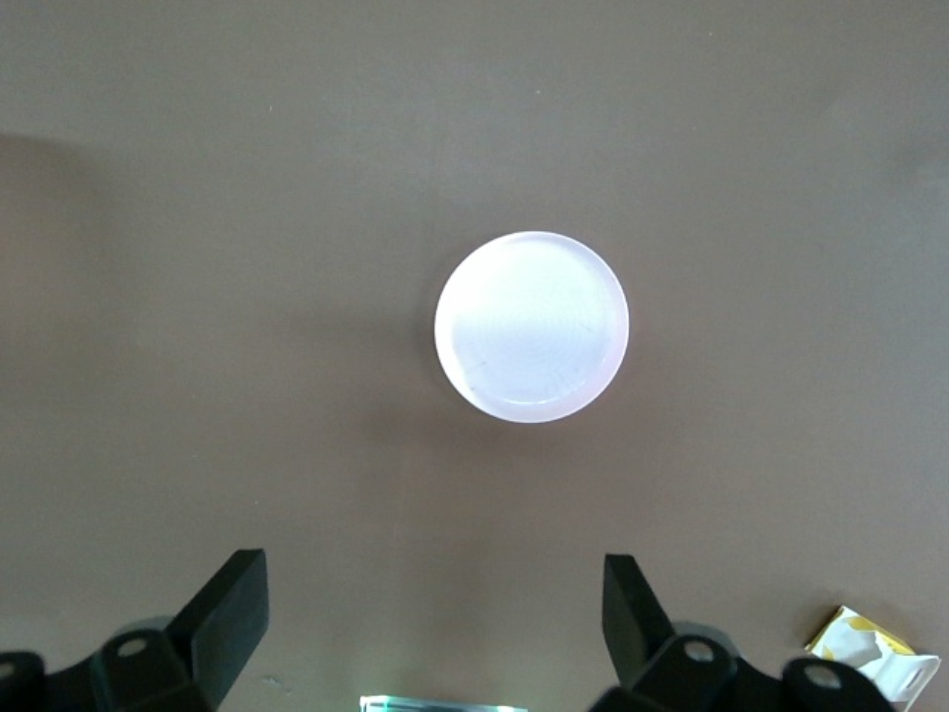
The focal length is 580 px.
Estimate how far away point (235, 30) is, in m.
0.495
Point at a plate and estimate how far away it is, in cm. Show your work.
Pixel: (531, 315)
Edge pixels: (435, 327), (629, 327)
Size in pixels = 629 - 435 = 194 px
Real size ~ 18.6 cm
Depth = focal length * real size / size in pixels = 580 * 18.6 / 194 = 55.6 cm
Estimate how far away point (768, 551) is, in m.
0.624
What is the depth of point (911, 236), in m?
0.547
